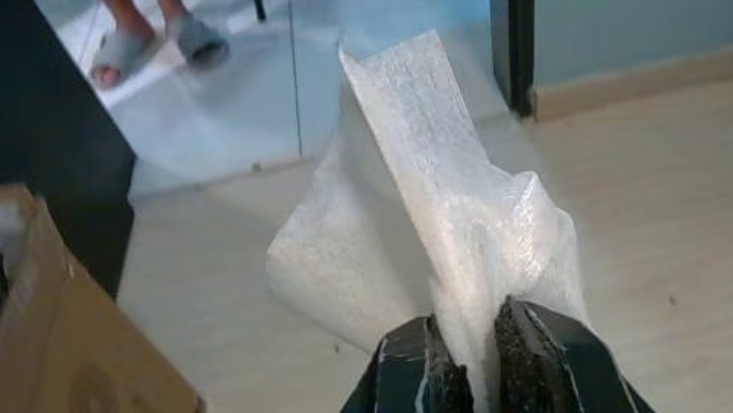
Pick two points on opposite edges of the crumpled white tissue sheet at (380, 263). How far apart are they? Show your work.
Actual size ≈ 4.6 cm
Opposite edges: (320, 321), (490, 161)
Size in pixels = √((490 - 320)² + (321 - 161)²) = 233 px
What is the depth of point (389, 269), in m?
0.11
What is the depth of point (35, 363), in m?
0.55
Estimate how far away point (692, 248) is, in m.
0.90
